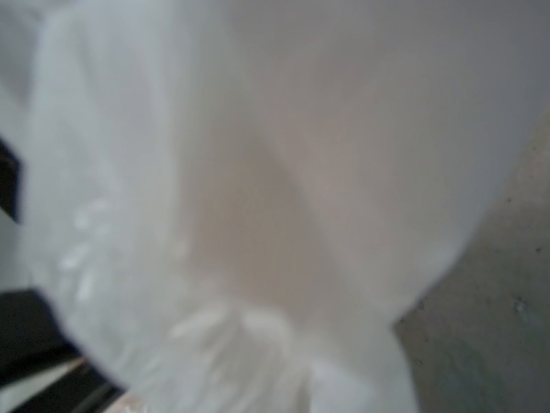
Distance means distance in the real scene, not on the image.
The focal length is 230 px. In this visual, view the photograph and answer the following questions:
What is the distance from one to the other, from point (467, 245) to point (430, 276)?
0.068 feet

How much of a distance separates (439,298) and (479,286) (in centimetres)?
1.6

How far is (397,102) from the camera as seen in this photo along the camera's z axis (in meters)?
0.117

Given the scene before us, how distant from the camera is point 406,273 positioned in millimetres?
107

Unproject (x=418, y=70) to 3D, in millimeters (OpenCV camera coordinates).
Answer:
(73, -65, 113)

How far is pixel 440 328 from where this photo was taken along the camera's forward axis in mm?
94

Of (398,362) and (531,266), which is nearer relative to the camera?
(531,266)

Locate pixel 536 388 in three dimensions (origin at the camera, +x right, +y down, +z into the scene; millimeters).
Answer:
(102, 66, 76)

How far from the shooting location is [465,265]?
0.301ft

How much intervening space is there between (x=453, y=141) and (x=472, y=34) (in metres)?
0.048

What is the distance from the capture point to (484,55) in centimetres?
10.0

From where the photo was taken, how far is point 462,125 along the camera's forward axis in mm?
101

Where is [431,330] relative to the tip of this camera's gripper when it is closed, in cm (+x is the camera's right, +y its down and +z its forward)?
(6.1, -0.1, 0.4)

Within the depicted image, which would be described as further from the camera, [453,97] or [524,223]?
[453,97]

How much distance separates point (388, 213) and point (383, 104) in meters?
0.054

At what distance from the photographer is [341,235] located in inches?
4.91

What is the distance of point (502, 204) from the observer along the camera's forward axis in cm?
8.8

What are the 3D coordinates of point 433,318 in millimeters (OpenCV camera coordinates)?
(72, 48, 96)

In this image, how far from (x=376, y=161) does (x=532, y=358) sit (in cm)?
10.0

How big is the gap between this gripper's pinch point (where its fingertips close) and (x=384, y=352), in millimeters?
48

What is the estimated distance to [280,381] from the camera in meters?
0.123

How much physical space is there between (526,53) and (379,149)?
2.73 inches

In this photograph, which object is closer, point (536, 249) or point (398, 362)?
point (536, 249)
